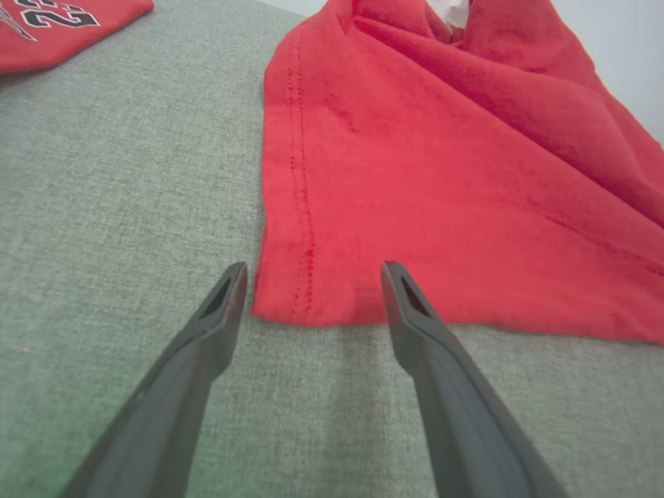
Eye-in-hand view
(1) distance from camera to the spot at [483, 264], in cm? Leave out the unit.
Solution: 14.3
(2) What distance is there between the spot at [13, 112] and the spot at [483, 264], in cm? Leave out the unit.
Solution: 19.1
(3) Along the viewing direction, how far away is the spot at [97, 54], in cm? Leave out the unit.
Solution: 14.5
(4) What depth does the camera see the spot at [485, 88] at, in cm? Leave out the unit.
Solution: 18.5
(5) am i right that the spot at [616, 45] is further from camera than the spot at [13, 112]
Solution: yes
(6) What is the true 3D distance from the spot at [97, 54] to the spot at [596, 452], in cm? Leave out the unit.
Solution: 25.9
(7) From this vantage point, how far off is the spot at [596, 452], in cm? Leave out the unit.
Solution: 11.9
